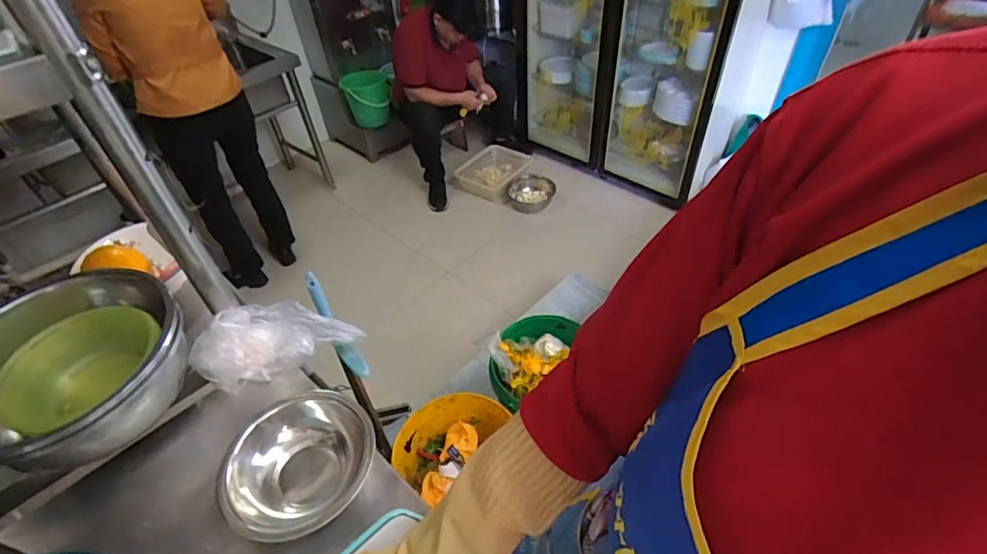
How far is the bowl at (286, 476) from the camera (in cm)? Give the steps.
Edges: (220, 467), (371, 466)
Real span ≈ 18.0 cm
Apparent span = √((371 − 220)² + (467 − 466)²) = 151 px
Focal length ≈ 480 px
Depth = focal length × real span ÷ apparent span = 480 × 18.0 ÷ 151 = 57.2 cm
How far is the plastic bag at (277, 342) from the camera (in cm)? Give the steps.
Edges: (189, 364), (364, 334)
Real span ≈ 27.6 cm
Apparent span = √((364 − 189)² + (364 − 334)²) = 178 px
Depth = focal length × real span ÷ apparent span = 480 × 27.6 ÷ 178 = 74.4 cm
